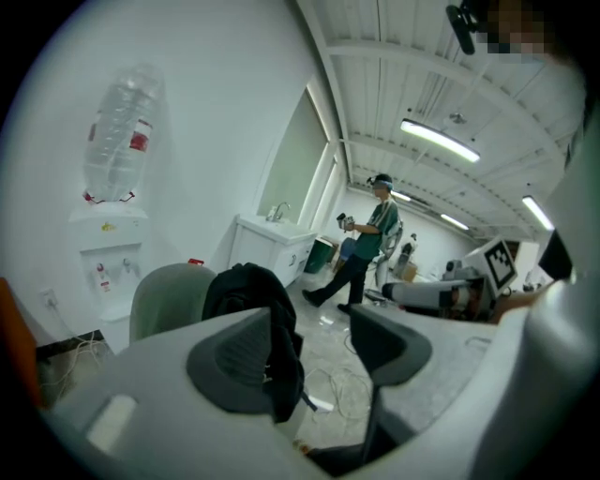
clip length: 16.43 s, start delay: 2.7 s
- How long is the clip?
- The clip is 16.43 s long.
- Depth reading at point x=321, y=194? I need it in m. A rough figure will do.
- 3.4 m.
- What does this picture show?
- A fisheye view past dark gripper jaws shows a white room where a person in a green top stands holding a device.
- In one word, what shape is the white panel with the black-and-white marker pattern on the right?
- Square
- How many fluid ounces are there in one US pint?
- There are 16 US fluid ounces in one US pint.
- Q: distance between the point near x=253, y=300 and point x=290, y=193? I need it in m. A rough figure will do.
- 1.9 m.
- nearer the camera? point x=295, y=281 or point x=300, y=308
- Point x=300, y=308.
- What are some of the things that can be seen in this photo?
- Water dispenser, chair, sink, person, ceiling lights
- Which object has the greater depth, the point near x=253, y=300 or point x=382, y=143?
- Point x=382, y=143.
